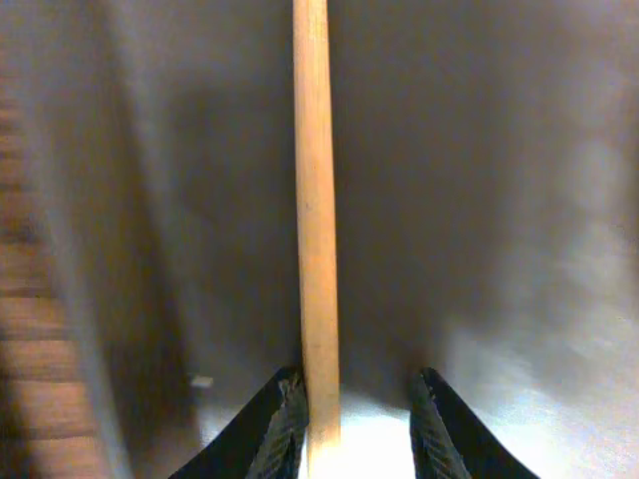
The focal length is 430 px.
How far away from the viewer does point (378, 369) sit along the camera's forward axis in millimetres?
94

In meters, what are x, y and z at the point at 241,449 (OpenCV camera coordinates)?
(-0.011, 0.030, 0.062)

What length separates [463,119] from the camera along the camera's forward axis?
8.4cm

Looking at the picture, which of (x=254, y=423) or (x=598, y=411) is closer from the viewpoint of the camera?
(x=254, y=423)

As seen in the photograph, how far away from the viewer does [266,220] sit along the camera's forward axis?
90 mm

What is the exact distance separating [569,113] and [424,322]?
0.170ft

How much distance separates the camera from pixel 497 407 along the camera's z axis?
3.69 inches

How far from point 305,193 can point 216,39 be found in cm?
3.4

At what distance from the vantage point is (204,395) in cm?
9.7

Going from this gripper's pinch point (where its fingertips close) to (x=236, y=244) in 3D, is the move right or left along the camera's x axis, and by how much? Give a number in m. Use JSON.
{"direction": "left", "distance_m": 0.023}

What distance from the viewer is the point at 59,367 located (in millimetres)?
96

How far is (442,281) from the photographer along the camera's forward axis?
0.090m

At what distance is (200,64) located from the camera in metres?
0.086

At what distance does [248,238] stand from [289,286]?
13 millimetres

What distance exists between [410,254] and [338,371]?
3.0cm

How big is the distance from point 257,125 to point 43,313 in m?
0.060

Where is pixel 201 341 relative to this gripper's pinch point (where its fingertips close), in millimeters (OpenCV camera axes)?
(-31, -12, 0)

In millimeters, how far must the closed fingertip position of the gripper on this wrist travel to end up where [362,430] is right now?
10

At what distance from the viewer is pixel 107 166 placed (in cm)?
9.0

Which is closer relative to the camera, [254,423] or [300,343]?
[254,423]

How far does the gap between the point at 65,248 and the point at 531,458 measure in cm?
11.2

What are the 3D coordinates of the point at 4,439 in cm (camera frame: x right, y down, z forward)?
(-7.0, 4.4, 10.0)

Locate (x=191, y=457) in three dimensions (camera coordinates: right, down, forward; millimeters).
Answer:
(-29, 49, 99)

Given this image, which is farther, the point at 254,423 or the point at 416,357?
the point at 416,357
